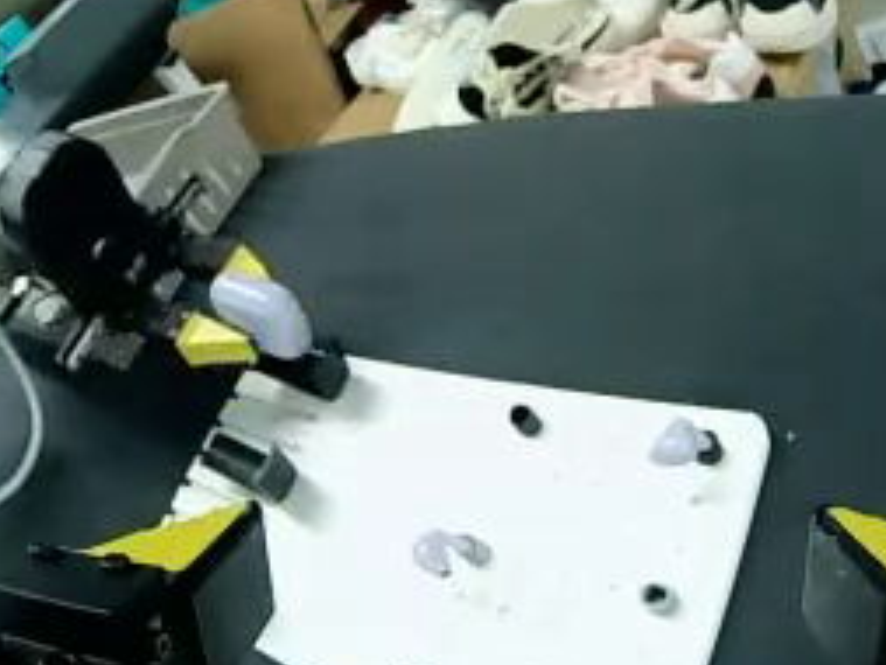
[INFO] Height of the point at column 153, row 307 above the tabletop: 0.09 metres
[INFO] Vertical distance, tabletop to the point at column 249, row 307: 0.08 metres
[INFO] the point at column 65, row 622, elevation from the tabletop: 0.22 metres
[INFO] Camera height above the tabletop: 0.26 metres
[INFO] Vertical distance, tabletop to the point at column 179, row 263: 0.09 metres
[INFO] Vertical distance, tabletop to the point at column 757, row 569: 0.00 metres
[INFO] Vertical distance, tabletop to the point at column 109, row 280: 0.11 metres
